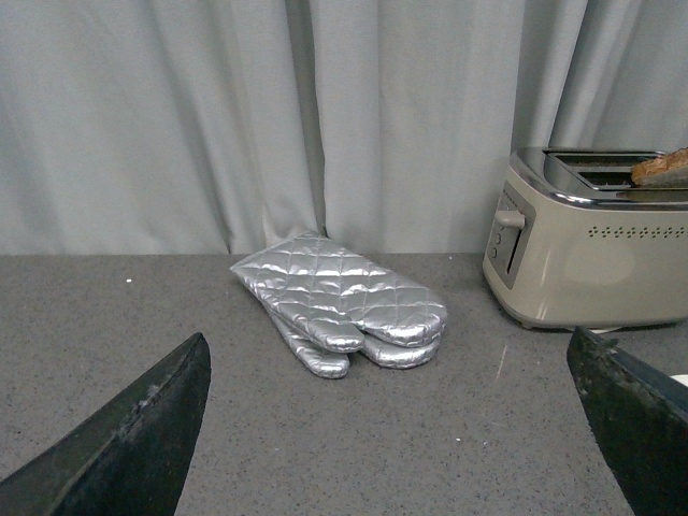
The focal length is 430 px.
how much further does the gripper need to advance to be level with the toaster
Roughly 32.5 cm ahead of the tips.
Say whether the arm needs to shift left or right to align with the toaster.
The toaster? right.
